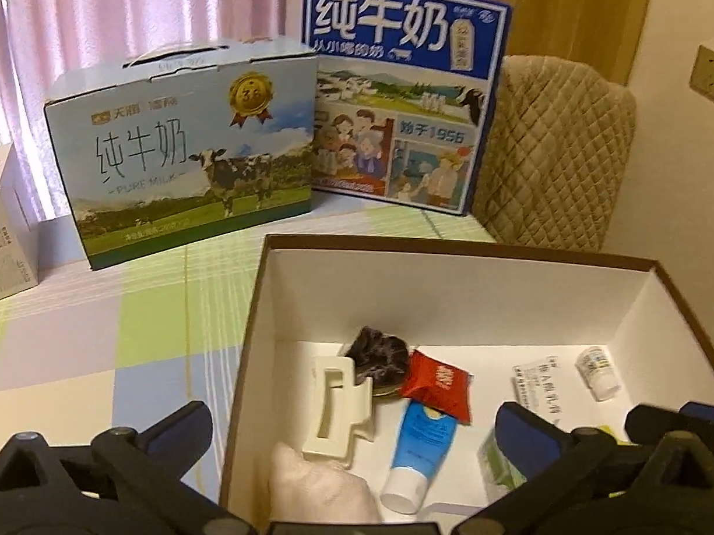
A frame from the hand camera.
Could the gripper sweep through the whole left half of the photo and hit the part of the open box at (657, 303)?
no

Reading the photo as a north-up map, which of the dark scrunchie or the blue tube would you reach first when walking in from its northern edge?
the dark scrunchie

